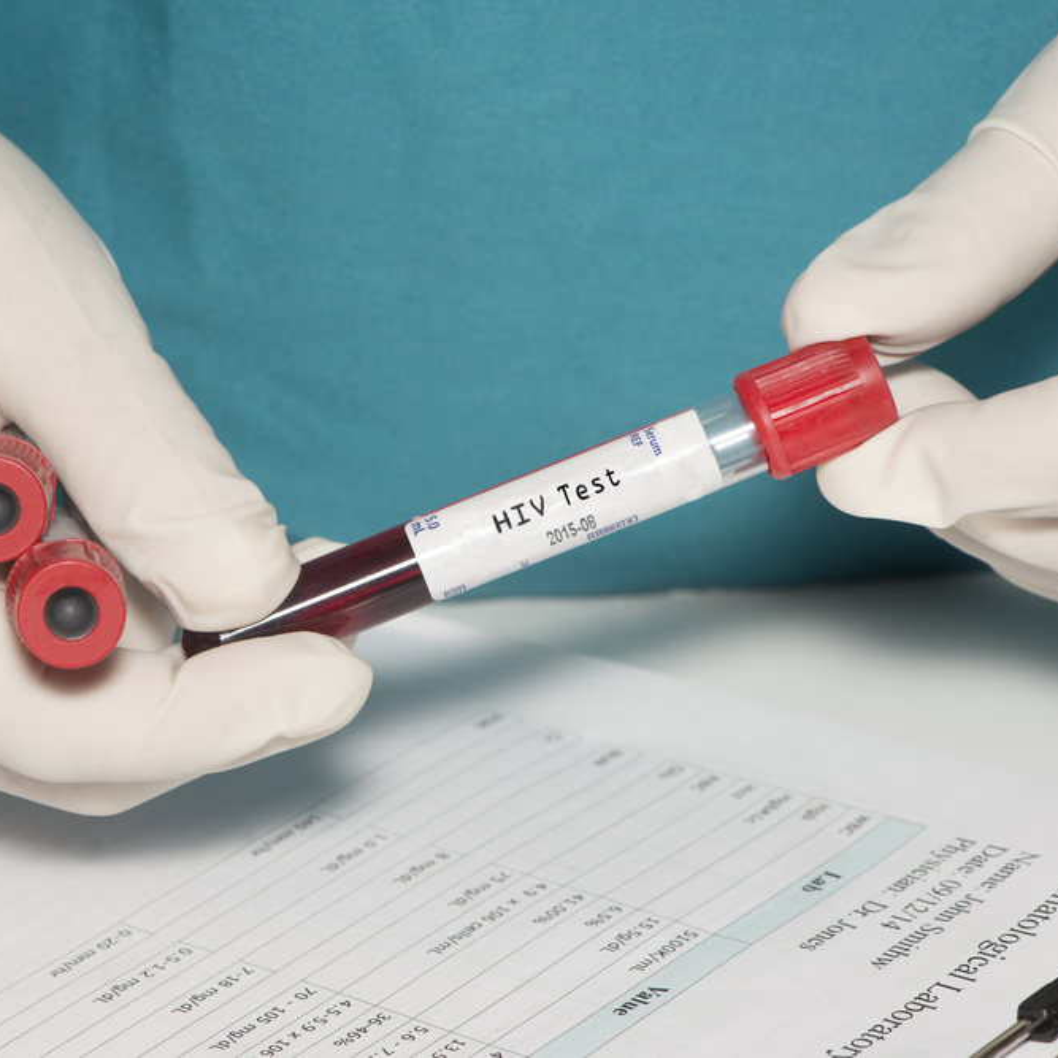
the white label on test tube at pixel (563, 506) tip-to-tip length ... 0.041 m
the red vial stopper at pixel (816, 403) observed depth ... 0.227 m
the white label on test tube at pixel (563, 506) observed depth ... 0.229 m
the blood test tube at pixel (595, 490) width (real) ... 0.011 m
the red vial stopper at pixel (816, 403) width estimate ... 0.018 m
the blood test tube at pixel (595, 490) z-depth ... 0.229 m
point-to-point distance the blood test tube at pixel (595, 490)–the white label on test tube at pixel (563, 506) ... 0.005 m
